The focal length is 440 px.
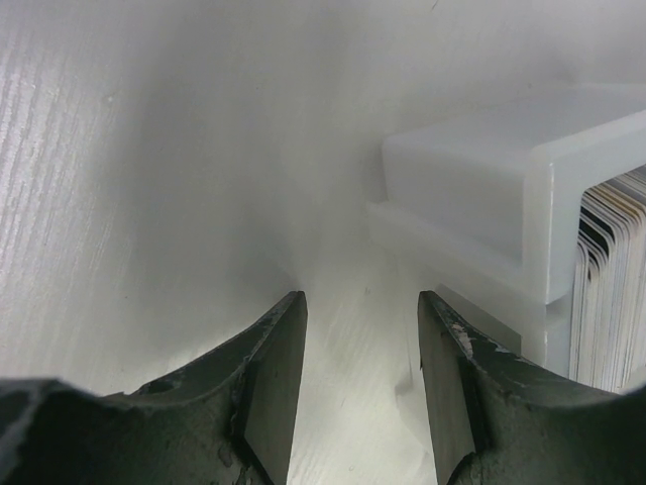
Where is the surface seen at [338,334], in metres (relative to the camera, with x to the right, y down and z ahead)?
(0.006, 0.035, 0.163)

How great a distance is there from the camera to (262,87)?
12.4 cm

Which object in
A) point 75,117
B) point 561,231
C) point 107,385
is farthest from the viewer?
point 107,385

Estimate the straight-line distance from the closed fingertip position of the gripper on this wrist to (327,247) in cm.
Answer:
2.1

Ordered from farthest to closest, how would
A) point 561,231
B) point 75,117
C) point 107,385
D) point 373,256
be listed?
point 373,256 > point 107,385 > point 75,117 > point 561,231

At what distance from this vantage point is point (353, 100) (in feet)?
0.445

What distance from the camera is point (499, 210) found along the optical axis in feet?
0.298

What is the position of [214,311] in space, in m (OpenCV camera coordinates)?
(-0.033, 0.022, 0.140)

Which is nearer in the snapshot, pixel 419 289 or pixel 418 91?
pixel 418 91

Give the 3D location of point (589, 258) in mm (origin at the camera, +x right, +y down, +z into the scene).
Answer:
(54, 3, 83)

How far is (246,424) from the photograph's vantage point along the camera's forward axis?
0.074 m

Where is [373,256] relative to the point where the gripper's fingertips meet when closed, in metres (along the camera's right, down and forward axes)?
(0.005, -0.014, 0.009)

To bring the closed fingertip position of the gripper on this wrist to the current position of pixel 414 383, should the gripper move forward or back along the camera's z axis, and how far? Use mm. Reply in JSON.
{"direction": "forward", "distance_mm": 40}

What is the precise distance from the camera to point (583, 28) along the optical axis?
0.538 ft

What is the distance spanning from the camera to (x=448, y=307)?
0.119 m

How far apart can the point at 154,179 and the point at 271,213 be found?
34 millimetres

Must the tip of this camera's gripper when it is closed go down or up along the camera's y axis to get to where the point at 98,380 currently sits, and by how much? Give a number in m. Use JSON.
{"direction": "down", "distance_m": 0.021}

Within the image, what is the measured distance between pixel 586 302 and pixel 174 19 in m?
0.116

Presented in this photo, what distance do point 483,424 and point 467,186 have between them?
0.181 ft

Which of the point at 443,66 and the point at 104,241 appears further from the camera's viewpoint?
the point at 443,66

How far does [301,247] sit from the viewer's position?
0.476 feet

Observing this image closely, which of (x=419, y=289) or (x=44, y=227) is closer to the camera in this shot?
(x=44, y=227)

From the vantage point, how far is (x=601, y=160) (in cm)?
7.5

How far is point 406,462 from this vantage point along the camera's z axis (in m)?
0.207

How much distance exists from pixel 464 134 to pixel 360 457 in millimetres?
146

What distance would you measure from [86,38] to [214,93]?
3.0 cm

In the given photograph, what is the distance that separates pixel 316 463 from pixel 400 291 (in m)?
0.081
